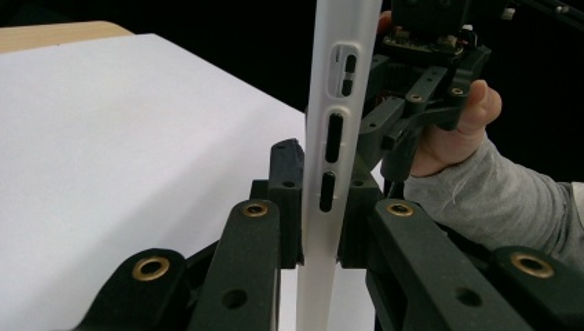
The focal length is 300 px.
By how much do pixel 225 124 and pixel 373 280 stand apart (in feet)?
1.230

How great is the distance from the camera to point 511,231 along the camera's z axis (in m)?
0.326

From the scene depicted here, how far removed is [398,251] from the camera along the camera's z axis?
62mm

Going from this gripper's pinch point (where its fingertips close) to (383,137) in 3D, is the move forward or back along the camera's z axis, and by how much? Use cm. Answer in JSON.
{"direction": "forward", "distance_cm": 5.1}

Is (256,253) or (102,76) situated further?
(102,76)

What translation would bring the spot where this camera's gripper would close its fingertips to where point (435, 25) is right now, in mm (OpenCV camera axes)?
(95, -103, 103)

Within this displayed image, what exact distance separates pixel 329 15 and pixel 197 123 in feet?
1.192

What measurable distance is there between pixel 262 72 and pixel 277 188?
955mm

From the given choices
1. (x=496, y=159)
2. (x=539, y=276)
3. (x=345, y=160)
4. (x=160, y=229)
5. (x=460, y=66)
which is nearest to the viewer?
(x=539, y=276)

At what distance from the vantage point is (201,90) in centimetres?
46.9

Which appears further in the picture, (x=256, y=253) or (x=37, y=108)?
(x=37, y=108)

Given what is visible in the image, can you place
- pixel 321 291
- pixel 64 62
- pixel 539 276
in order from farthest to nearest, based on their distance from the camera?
1. pixel 64 62
2. pixel 321 291
3. pixel 539 276

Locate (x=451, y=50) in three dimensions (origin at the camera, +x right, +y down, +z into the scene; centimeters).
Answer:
(11.2, -8.1, 20.8)

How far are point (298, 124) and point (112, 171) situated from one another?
0.302 m

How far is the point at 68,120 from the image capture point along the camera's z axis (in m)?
0.309

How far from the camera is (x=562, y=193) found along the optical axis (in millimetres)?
342

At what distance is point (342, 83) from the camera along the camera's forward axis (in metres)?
0.068

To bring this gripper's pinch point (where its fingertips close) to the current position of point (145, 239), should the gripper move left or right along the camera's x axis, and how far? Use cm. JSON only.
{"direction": "left", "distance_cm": 13.0}

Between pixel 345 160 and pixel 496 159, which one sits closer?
pixel 345 160

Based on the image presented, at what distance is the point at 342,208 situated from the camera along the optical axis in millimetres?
83

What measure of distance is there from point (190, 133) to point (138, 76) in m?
0.137

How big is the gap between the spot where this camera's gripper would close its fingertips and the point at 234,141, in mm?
304

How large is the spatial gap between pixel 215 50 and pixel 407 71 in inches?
35.40

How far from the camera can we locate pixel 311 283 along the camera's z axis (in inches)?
3.80

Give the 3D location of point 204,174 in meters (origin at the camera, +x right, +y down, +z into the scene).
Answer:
(-0.096, 0.010, 0.331)

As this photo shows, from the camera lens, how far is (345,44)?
6.4 cm

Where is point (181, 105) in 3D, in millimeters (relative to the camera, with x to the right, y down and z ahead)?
(-153, -83, 415)
